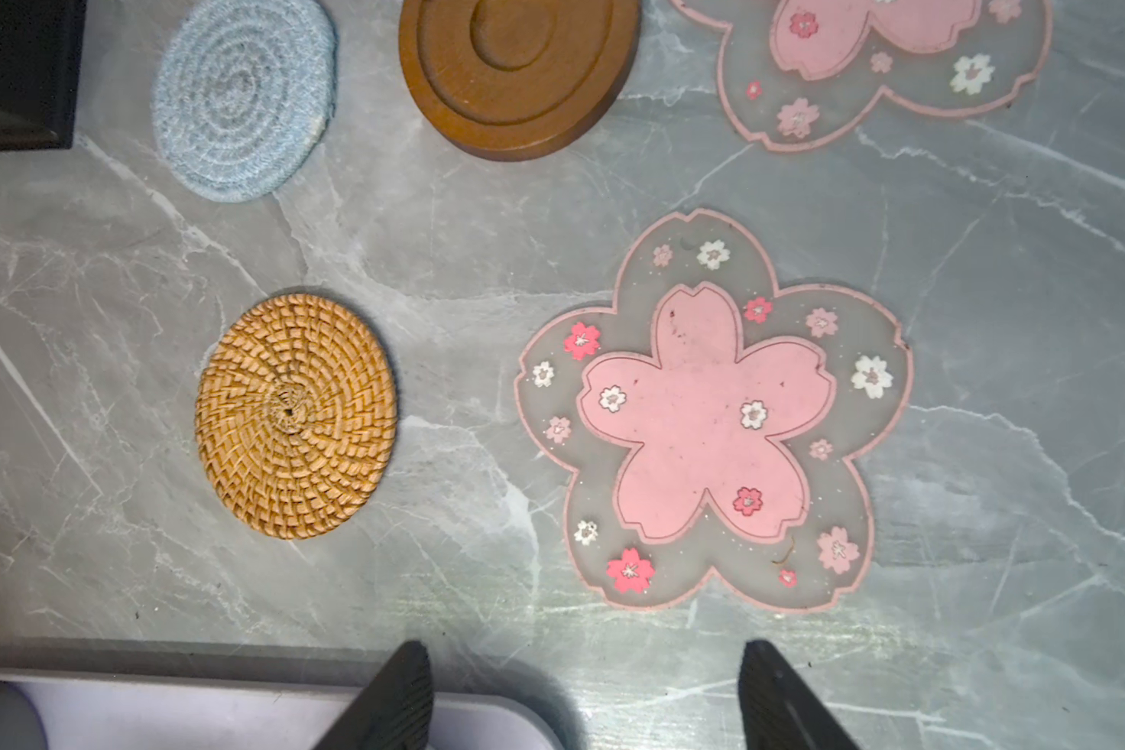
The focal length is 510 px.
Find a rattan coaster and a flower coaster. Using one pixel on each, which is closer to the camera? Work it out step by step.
Rattan coaster: at (298, 404), depth ≈ 24.6 cm
Flower coaster: at (711, 395), depth ≈ 21.1 cm
Compare the depths: 21.1 < 24.6
Closer to the camera: flower coaster
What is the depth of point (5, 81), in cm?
26.1
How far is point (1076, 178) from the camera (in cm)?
18.9
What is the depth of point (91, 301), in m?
0.28
